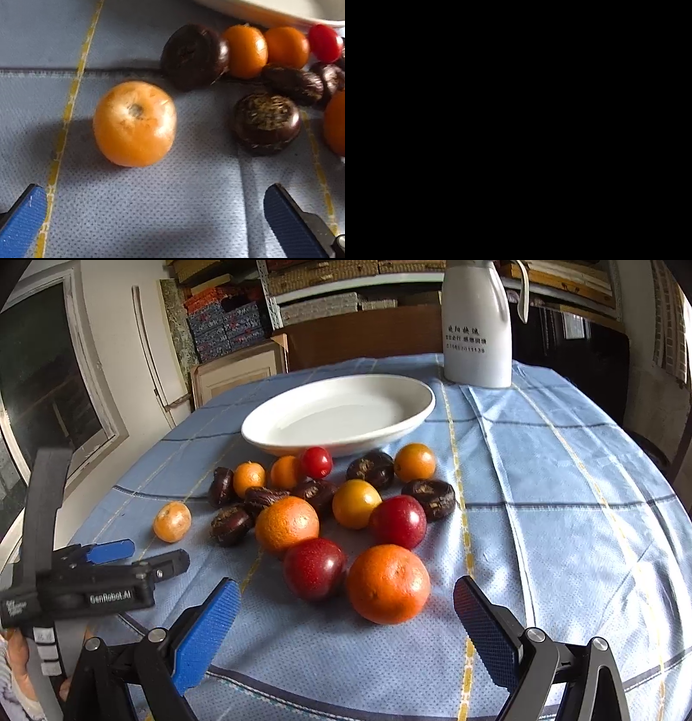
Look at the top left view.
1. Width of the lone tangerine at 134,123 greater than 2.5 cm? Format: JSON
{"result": true}
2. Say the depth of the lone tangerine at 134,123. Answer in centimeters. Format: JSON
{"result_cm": 11.9}
